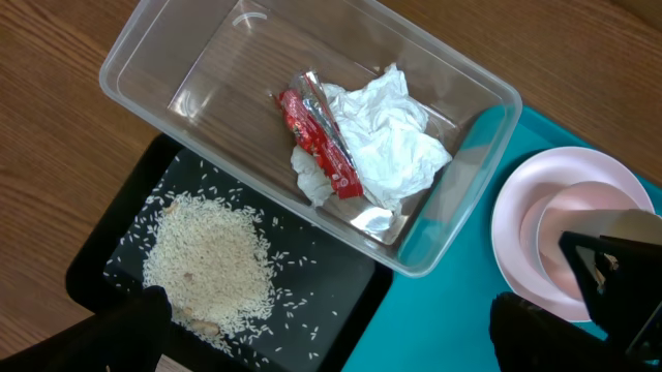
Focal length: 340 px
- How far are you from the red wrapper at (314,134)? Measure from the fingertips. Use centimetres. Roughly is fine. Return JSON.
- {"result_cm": 24}
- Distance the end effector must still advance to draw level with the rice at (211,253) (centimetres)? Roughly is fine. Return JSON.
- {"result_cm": 22}
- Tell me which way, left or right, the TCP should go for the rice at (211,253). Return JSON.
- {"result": "left"}
